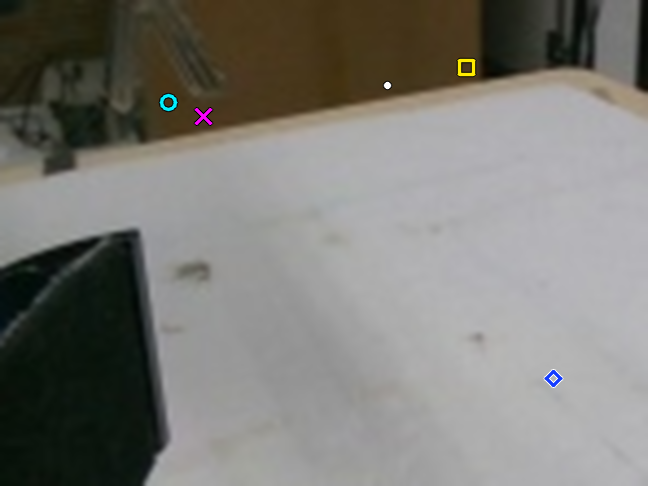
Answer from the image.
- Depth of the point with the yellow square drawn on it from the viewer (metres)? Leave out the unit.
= 2.22
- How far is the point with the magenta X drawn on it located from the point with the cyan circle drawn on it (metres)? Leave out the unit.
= 0.08
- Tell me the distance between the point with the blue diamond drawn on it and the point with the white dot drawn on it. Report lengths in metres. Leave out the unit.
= 1.84
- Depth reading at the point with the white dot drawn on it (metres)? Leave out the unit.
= 2.17
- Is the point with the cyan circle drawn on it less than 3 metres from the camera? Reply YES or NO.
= YES.
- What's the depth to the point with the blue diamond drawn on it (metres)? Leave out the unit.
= 0.38
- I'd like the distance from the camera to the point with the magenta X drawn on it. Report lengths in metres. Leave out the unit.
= 2.09
